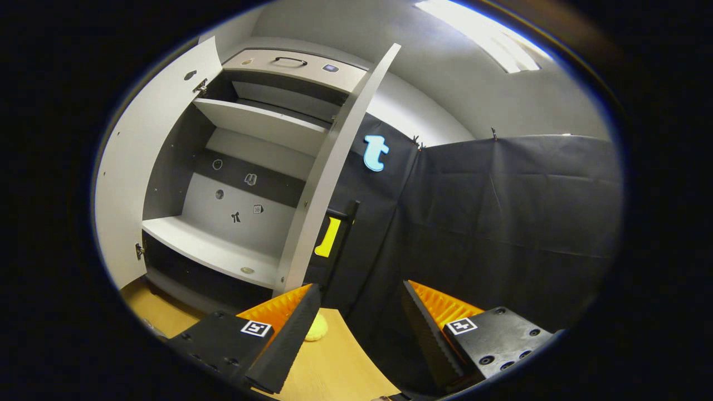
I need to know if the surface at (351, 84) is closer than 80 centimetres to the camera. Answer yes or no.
Yes.
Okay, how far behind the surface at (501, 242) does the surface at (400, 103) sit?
About 79.6 centimetres further away.
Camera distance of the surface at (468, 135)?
194.2 centimetres.
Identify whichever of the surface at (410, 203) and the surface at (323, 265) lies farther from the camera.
I'd go with the surface at (410, 203).
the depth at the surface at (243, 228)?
About 59.6 centimetres from the camera.
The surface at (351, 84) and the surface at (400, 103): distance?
Straight line: 127.0 centimetres.
